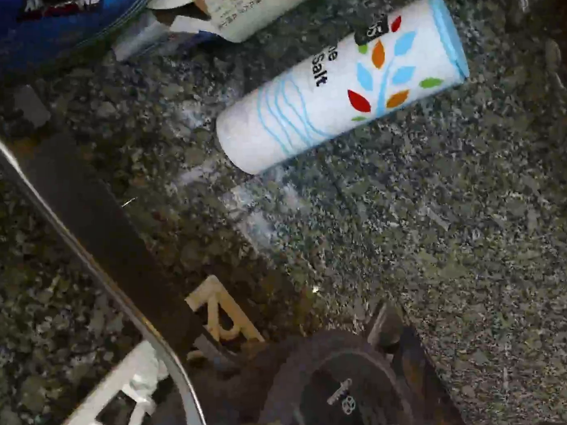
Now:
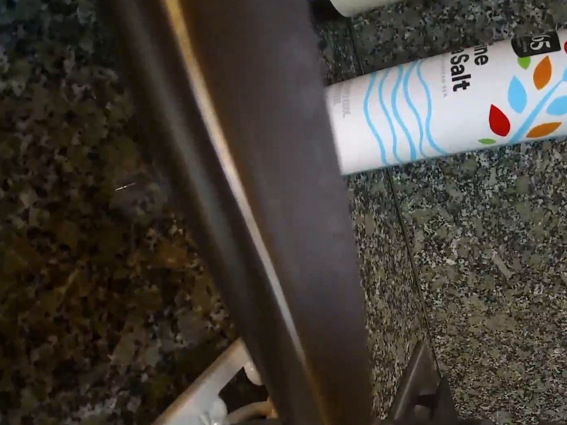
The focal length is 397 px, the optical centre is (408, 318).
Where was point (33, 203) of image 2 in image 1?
[23, 240]
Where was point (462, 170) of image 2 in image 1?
[380, 141]
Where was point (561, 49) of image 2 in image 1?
[389, 30]
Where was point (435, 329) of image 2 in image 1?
[399, 287]
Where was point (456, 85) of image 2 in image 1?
[318, 81]
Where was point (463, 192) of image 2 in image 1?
[386, 161]
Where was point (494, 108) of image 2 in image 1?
[350, 92]
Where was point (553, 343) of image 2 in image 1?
[503, 281]
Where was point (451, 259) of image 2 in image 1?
[393, 221]
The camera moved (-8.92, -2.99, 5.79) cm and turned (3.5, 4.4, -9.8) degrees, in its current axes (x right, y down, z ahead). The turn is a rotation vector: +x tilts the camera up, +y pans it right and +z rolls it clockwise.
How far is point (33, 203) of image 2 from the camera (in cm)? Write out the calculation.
Same point in image 1: (23, 240)
Lens distortion: too large to triangulate
Depth ≈ 10.6 cm
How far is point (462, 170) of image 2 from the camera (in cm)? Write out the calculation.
Same point in image 1: (380, 141)
Lens distortion: small
Without the rotation = (380, 141) rotated by (-3.5, -4.4, 9.8) degrees = (378, 164)
Parallax in x = 378 − 462 = -84 px
Pixels from centre = 378 − 408 = -30 px
Depth = (focal length × move right − pixels from centre × move ahead) / parallax = (397 × (-8.92) − (-30) × 5.79) / (-84) = (-3541.24 − (-173.7)) / (-84) = -3367.54 / (-84) = 40.1 cm
